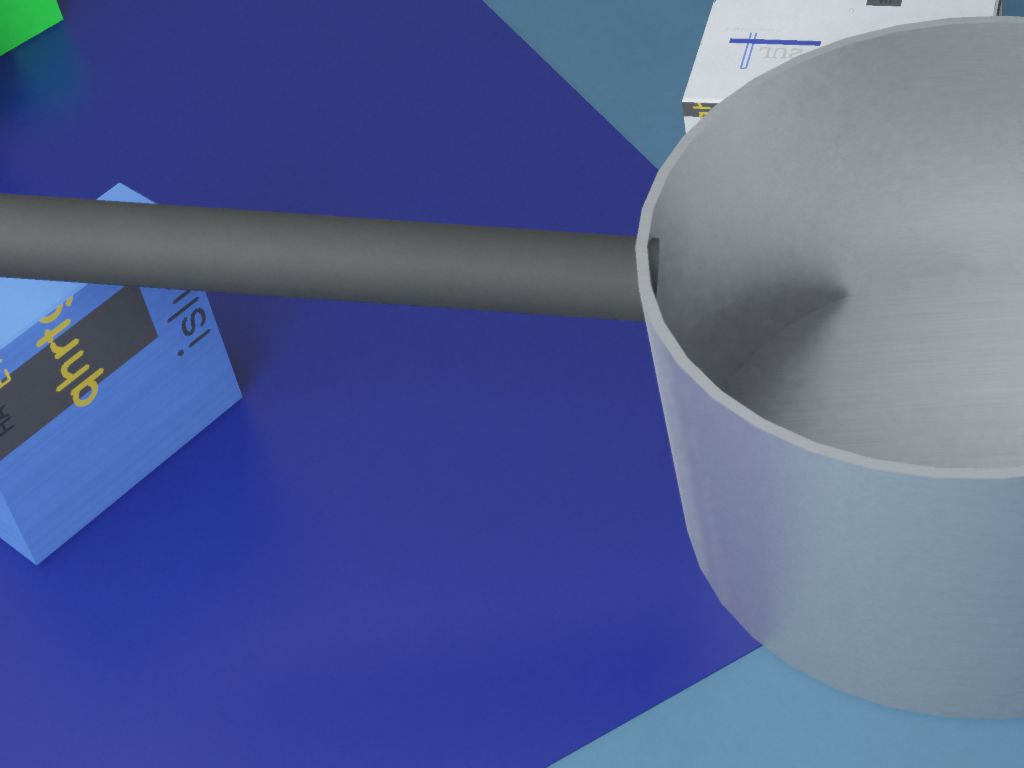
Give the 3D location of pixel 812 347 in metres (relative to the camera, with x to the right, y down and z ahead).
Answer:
(0.089, -0.011, 0.656)

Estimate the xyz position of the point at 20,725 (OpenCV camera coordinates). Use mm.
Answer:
(-136, 94, 608)

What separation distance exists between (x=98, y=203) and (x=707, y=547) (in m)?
0.184

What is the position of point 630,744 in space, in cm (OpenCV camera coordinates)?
(3.1, 9.4, 57.3)

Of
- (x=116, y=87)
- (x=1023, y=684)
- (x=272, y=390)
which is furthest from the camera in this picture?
(x=116, y=87)

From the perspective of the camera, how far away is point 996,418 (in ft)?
2.050

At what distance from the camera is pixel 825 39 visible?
0.667 m

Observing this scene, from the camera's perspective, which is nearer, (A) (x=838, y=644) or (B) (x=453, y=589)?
(A) (x=838, y=644)

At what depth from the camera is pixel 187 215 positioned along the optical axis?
567mm

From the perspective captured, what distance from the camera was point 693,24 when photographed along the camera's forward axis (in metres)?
0.783

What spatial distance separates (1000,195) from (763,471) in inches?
6.51

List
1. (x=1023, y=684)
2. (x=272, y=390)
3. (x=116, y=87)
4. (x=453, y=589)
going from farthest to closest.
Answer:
(x=116, y=87) > (x=272, y=390) > (x=453, y=589) > (x=1023, y=684)

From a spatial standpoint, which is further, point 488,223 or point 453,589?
point 488,223

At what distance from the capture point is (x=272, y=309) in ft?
2.336

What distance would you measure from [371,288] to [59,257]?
8.0 cm

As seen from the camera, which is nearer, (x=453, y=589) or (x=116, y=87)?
(x=453, y=589)

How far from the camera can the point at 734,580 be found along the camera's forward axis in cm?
57.9

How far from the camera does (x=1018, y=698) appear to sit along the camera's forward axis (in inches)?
21.76

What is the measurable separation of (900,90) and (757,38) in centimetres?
6.6

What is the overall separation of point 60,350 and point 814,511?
0.225 metres

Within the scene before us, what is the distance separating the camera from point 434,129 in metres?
0.764

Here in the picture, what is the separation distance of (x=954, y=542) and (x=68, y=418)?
0.262 m

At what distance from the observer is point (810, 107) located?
61.7 centimetres
